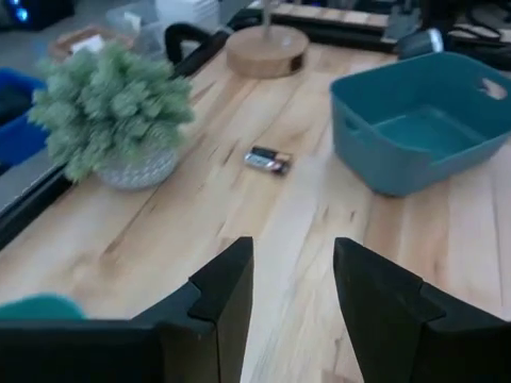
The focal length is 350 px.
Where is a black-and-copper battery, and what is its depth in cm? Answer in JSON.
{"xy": [264, 159], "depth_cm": 40.1}
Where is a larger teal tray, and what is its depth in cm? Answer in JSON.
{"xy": [429, 111], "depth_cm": 46.8}
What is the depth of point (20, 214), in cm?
34.2
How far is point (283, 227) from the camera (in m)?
0.344
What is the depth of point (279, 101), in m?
0.507
